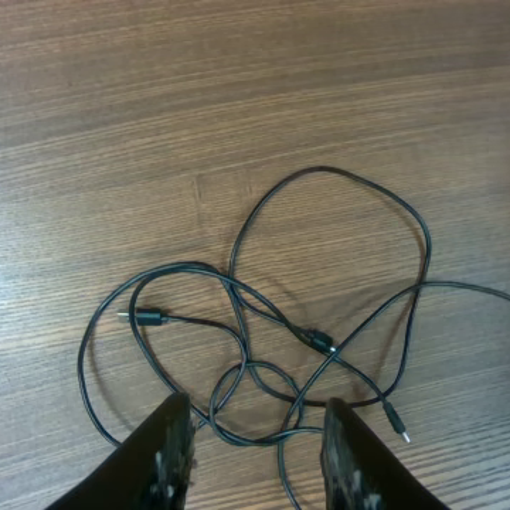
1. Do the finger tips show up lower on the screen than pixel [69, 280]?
yes
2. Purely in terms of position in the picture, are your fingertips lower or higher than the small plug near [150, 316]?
lower
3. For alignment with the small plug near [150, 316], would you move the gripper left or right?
left
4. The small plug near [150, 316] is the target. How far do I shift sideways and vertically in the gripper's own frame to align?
left 7.5cm, then down 10.0cm
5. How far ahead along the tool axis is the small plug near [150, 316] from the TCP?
~18.8cm
